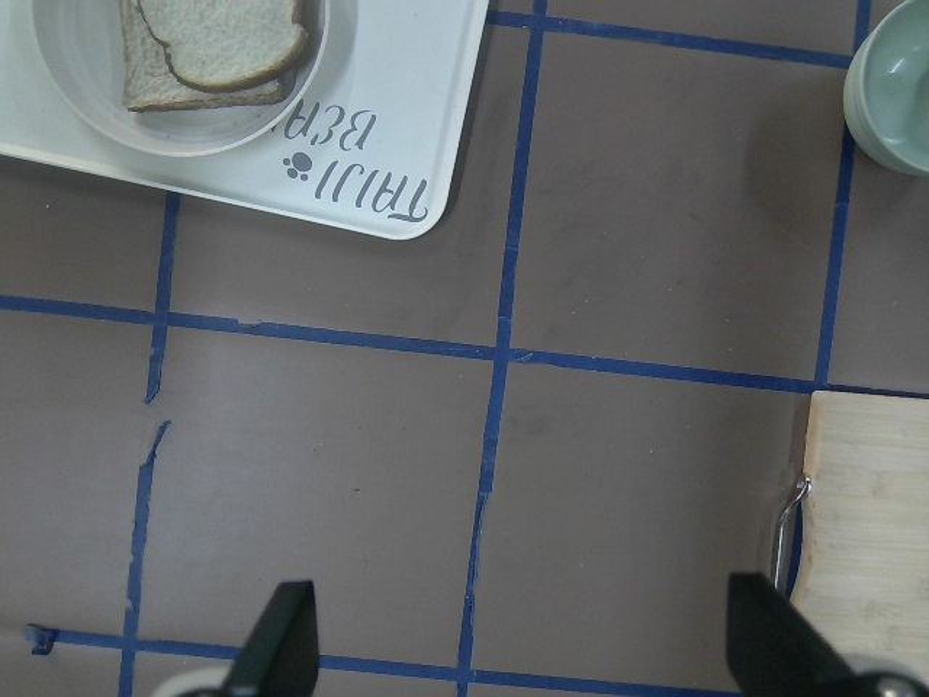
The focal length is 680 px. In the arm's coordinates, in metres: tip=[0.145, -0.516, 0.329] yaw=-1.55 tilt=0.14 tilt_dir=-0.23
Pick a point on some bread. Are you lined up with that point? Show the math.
Bread: at (224, 44)
Spot straight below the gripper: (470, 439)
Error right in the image ≈ -0.157 m
Error up in the image ≈ 0.264 m
Image right, in the arm's axes = (cos(yaw), sin(yaw)) = (cos(-1.55), sin(-1.55)) = (0.021, -1.000)
Image up, in the arm's axes = (-sin(yaw), cos(yaw)) = (1.000, 0.021)
Move = error right * image right + error up * image up = -0.157 * (0.021, -1.000) + 0.264 * (1.000, 0.021) = (0.261, 0.163) m
Goal = tip + move = (0.145, -0.516) + (0.261, 0.163) = (0.406, -0.353) m
Length of the move = sqrt(0.261^2 + 0.163^2) = 0.308 m
Lined up (within 0.02 m)? 0.308 >= 0.02, so no
